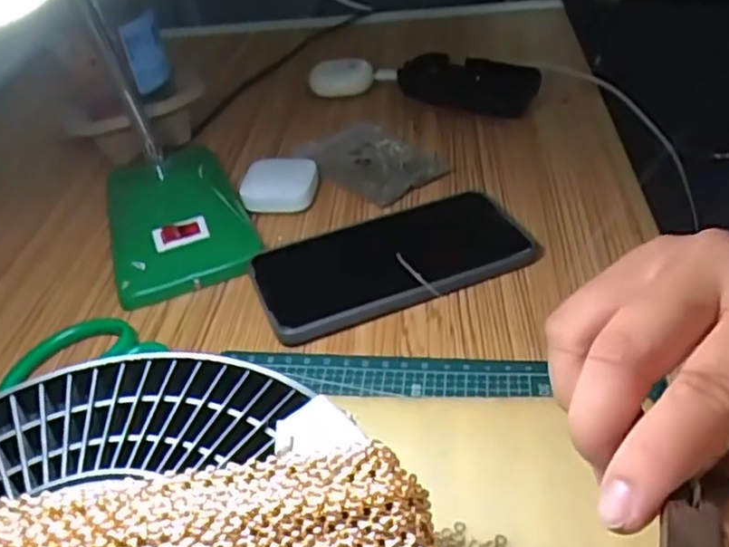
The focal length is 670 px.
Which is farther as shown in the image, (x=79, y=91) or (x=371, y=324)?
(x=79, y=91)

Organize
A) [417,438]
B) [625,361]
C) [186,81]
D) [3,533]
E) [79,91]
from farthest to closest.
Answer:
1. [186,81]
2. [79,91]
3. [417,438]
4. [625,361]
5. [3,533]

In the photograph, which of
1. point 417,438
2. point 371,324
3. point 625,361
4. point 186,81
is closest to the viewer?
point 625,361

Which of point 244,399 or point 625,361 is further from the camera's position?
point 625,361

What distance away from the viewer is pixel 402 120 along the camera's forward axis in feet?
1.85

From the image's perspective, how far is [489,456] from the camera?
0.879 feet

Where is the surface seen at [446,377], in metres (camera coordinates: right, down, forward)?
(0.040, 0.051, 0.329)

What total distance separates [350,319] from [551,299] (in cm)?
29.8

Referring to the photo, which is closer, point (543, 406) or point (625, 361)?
point (625, 361)

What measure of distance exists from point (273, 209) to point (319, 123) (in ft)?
0.59

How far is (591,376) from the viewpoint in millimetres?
181

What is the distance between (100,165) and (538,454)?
1.363 feet

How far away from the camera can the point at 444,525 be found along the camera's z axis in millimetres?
250

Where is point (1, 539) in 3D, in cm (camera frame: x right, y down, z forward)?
(-6.9, 5.0, 12.8)

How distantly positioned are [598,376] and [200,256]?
0.29 m

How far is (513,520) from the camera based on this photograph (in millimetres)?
247

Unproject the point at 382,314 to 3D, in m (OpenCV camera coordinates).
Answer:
(0.010, 0.023, 0.369)

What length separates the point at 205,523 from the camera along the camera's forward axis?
4.98 inches

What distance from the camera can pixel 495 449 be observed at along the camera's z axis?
270 millimetres

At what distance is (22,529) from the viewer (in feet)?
0.42

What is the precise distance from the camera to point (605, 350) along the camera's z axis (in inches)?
7.11

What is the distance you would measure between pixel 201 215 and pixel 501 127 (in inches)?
9.69

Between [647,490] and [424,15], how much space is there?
695 millimetres
